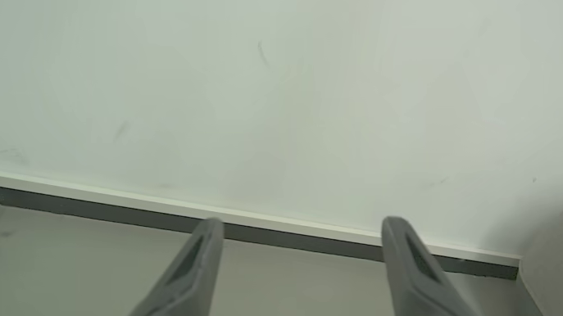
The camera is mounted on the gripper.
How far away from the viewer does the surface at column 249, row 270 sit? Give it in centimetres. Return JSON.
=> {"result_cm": 73.6}
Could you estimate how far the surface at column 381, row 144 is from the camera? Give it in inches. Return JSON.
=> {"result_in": 28.2}
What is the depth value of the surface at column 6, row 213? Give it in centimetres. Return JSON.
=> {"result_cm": 71.8}
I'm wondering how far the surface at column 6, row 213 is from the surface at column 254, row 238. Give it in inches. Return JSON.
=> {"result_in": 18.0}
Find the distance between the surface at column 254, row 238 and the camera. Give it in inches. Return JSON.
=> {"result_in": 31.3}
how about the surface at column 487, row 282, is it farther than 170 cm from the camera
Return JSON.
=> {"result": false}
